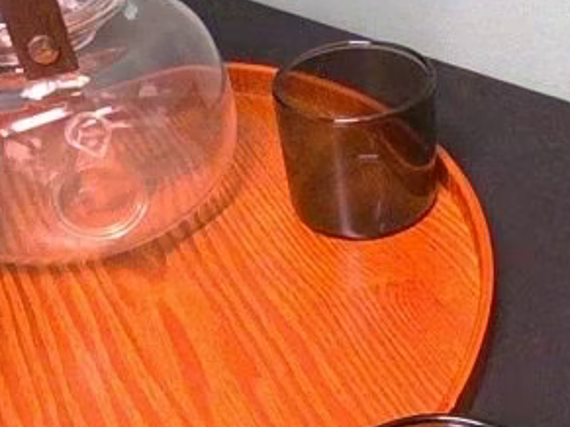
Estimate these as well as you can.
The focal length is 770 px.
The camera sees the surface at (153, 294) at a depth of 32.1 cm.
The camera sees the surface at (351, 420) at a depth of 25.2 cm.
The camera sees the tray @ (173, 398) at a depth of 27.3 cm.
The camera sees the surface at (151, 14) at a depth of 34.6 cm.
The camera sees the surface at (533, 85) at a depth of 43.3 cm.
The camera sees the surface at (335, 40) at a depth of 50.7 cm.
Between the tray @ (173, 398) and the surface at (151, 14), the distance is 16.4 cm.
